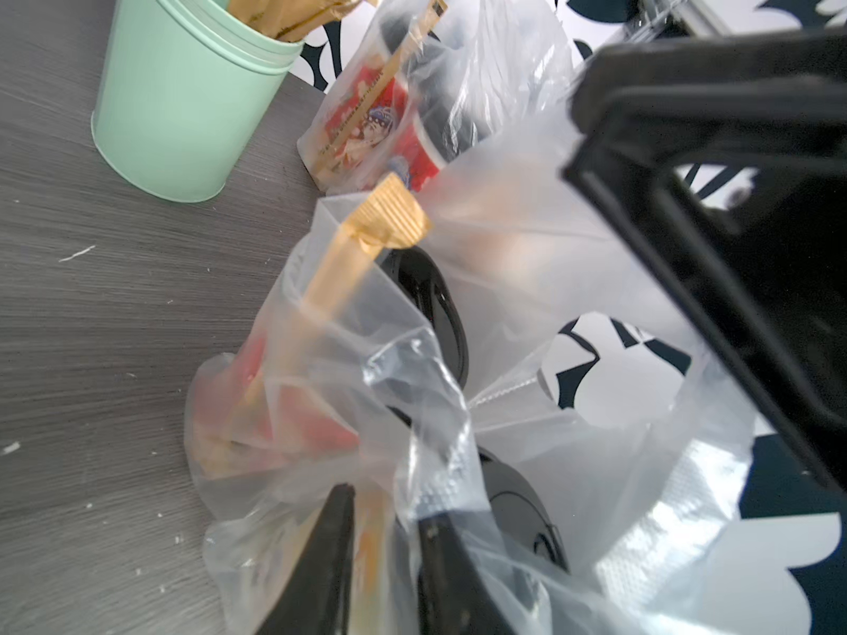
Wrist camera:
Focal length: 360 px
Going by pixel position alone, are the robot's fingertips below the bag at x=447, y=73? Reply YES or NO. YES
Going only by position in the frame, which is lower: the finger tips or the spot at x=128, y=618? the spot at x=128, y=618
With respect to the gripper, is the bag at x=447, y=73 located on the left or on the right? right
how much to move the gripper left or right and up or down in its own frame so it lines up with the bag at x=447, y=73 right by 57 mm, up by 115 mm
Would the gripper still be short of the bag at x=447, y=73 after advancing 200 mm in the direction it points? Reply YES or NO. YES
